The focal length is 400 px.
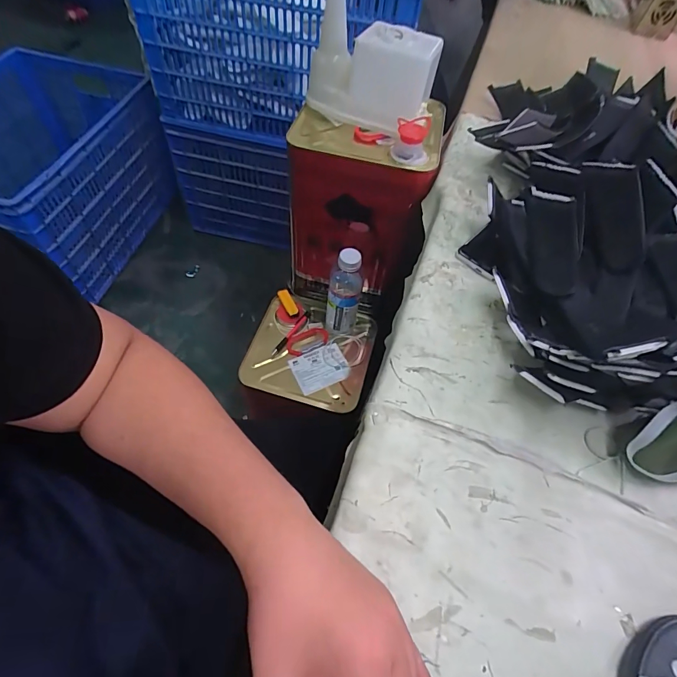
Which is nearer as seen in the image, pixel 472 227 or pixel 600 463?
pixel 600 463

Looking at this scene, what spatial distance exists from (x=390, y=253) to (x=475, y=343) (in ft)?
1.17

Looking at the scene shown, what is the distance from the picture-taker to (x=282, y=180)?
4.158ft

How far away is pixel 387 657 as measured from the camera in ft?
0.74

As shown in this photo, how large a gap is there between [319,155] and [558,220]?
1.204 ft

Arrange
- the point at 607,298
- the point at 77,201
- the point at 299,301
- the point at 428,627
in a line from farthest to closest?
the point at 77,201 → the point at 299,301 → the point at 607,298 → the point at 428,627

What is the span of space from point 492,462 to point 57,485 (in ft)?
1.23

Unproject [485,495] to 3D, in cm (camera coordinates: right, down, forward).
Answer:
(12.6, 13.4, 34.1)

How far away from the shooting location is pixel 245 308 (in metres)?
1.35

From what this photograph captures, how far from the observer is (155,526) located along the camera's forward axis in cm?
37.5

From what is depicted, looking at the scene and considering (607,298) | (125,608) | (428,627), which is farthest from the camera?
(607,298)

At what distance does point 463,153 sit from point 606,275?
329 millimetres

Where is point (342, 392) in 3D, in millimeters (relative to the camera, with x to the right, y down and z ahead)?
(9, 106, 783)

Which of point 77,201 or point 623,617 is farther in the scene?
point 77,201

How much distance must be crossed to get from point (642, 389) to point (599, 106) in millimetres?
462

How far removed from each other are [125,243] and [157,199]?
219mm

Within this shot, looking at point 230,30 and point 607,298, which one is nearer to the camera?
point 607,298

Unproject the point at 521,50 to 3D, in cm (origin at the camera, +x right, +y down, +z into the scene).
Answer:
(47.3, -74.7, 102.9)

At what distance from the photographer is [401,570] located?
0.30 meters

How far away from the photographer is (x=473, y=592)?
29.9cm

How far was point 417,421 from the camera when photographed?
0.37m

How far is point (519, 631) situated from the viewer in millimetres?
289

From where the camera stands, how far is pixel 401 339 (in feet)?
1.39
